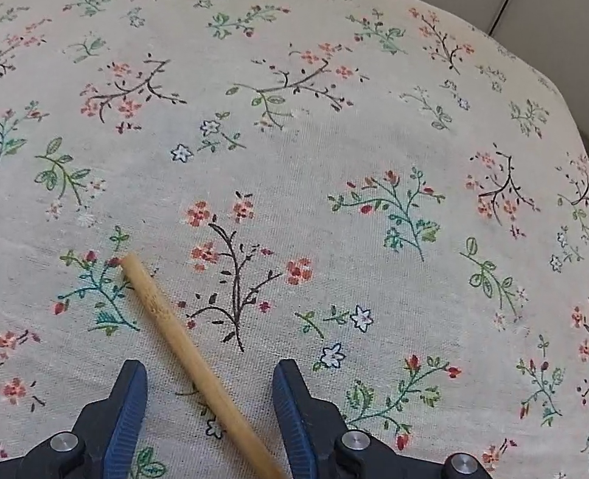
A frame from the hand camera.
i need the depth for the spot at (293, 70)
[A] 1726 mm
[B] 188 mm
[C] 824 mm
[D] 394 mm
[B]
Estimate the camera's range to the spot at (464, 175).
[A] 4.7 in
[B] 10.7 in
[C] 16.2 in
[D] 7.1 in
[D]
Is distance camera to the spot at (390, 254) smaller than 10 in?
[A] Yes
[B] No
[A]
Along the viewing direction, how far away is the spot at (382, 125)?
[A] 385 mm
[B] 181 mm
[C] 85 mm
[B]
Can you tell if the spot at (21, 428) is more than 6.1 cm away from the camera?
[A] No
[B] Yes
[B]
